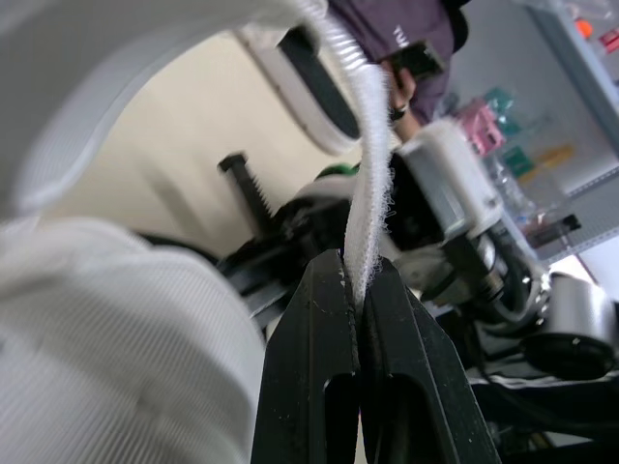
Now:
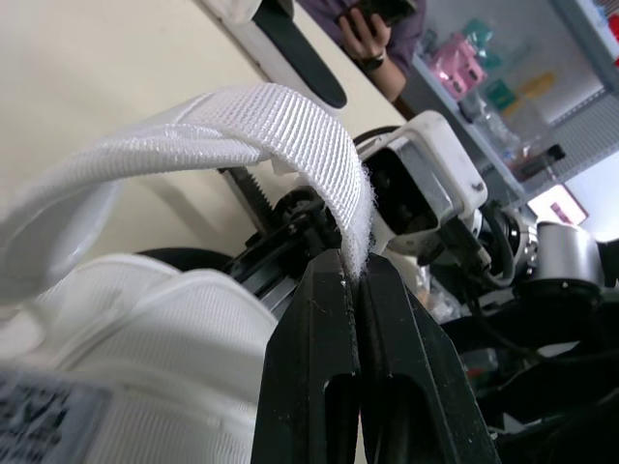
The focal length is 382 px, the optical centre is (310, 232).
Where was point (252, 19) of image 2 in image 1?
[278, 46]
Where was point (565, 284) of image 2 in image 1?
[576, 341]
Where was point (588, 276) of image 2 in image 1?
[602, 335]
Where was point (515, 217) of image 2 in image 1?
[529, 263]
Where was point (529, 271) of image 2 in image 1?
[539, 322]
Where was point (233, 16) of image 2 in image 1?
[260, 41]
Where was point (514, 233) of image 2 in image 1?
[525, 280]
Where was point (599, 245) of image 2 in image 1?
[615, 304]
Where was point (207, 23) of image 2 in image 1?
[235, 46]
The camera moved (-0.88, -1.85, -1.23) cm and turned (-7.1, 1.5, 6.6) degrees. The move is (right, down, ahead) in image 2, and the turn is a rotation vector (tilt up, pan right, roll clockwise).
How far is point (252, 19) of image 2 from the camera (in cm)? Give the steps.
Match in image 1: (278, 46)
Lens distortion: small
With the camera's turn undone = (278, 46) rotated by (7.1, -1.5, -6.6) degrees = (240, -11)
Parallax in y = -11 - 19 = -30 px
Pixels from centre = -11 - 232 = -243 px
Depth = (focal length * move down - pixels from centre * move ahead) / parallax = (382 * (-1.85) - (-243) * (-1.23)) / (-30) = (-706.7 - 298.89) / (-30) = -1005.59 / (-30) = 33.5 cm
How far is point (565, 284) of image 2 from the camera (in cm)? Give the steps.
Match in image 1: (576, 341)
Lens distortion: small
With the camera's turn undone = (576, 341) rotated by (7.1, -1.5, -6.6) degrees = (563, 261)
Parallax in y = 261 - 284 = -23 px
Pixels from centre = 261 - 232 = 29 px
Depth = (focal length * move down - pixels from centre * move ahead) / parallax = (382 * (-1.85) - 29 * (-1.23)) / (-23) = (-706.7 - (-35.67)) / (-23) = -671.03 / (-23) = 29.2 cm
